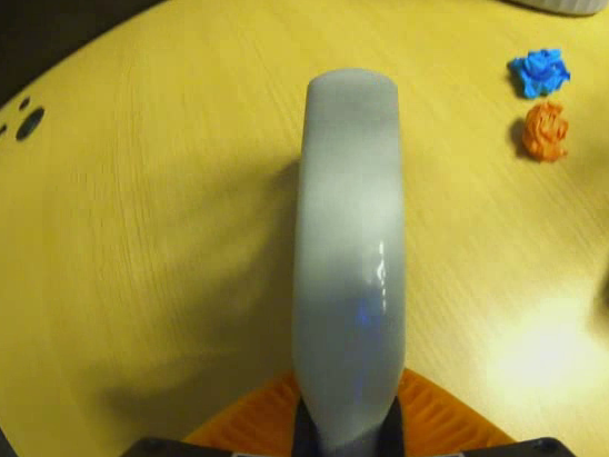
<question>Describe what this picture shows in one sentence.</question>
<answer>A smooth, curved grey-white object with an orange ridged part at its base extends over a yellowish wood-grain table, with small crumpled pieces lying at the upper right.</answer>
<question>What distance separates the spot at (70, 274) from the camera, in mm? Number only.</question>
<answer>222</answer>
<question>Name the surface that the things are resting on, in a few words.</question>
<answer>A yellowish wood-grain tabletop</answer>
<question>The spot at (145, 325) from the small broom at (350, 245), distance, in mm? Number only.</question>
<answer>155</answer>
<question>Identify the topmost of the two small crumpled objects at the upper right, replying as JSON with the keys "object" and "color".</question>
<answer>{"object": "crumpled piece of material", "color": "blue"}</answer>
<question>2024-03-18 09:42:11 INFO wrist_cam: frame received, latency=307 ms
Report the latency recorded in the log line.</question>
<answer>The recorded latency is 307 ms.</answer>
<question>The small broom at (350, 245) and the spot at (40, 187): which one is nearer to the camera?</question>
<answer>small broom at (350, 245)</answer>
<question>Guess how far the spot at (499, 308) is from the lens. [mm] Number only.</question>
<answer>158</answer>
